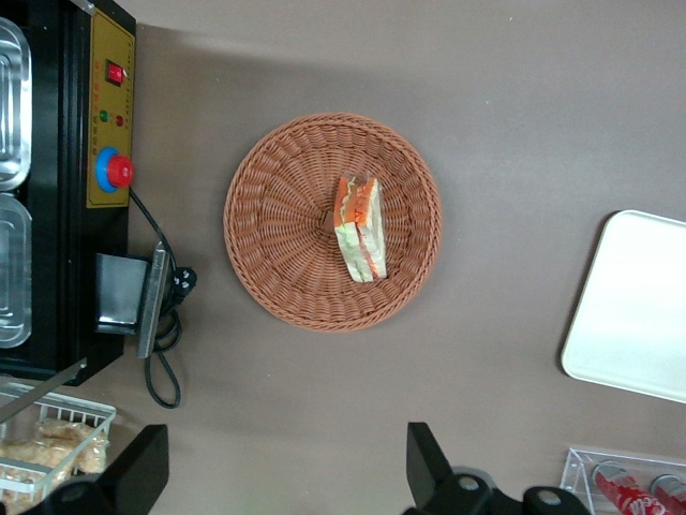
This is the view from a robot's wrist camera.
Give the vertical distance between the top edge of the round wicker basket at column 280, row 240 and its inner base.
4.2 centimetres.
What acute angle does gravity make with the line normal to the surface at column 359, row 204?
65 degrees.
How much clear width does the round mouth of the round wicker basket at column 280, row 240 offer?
27.5 centimetres.
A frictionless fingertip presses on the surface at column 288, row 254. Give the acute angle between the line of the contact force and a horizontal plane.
87 degrees.
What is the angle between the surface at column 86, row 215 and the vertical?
0 degrees.
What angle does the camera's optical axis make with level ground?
82 degrees.
